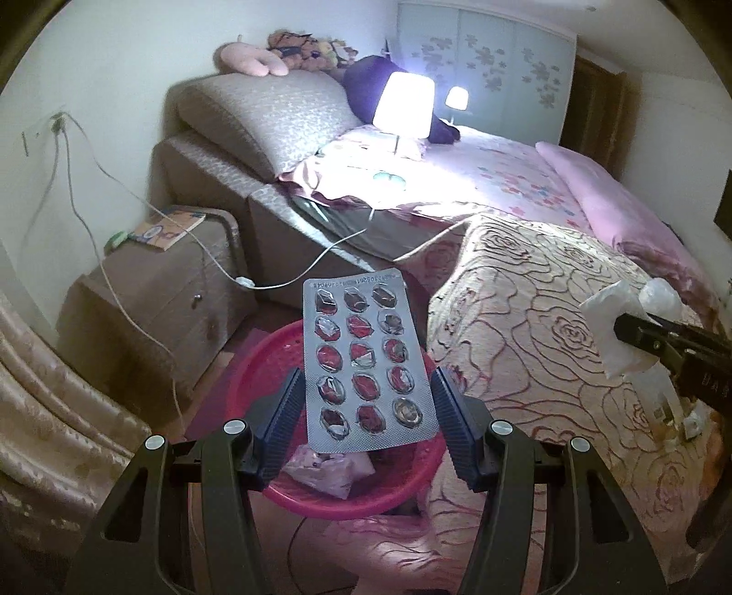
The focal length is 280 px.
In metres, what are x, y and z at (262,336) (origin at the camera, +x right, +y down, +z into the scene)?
(-0.196, 0.060, 0.513)

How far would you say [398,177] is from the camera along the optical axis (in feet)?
2.842

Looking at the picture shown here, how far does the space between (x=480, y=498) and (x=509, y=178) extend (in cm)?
121.7

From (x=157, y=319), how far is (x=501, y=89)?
12.587 ft

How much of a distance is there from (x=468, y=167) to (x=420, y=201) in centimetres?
47.1

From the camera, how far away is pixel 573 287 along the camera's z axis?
0.286 metres

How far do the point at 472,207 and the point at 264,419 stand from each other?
81.7 cm

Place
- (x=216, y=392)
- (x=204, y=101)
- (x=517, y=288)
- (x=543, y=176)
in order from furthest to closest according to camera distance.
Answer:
(x=543, y=176) → (x=204, y=101) → (x=216, y=392) → (x=517, y=288)

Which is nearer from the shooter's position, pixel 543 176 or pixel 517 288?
pixel 517 288

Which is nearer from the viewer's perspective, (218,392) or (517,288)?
(517,288)

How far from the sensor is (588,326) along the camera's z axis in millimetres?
239

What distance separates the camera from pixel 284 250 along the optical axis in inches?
33.09

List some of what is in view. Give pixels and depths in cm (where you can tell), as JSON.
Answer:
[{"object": "pink basket", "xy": [256, 380], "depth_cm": 27.3}, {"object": "used silver blister pack", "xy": [364, 362], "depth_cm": 13.1}, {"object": "curtain", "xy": [51, 403]}, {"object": "brown nightstand", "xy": [151, 293], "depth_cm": 55.1}]

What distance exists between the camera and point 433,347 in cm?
33.4

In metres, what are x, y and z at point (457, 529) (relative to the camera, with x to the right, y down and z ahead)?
(0.054, 0.133, 0.122)

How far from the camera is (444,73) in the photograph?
246.7 centimetres

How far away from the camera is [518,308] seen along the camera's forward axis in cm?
25.0

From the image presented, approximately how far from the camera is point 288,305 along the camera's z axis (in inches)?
41.27
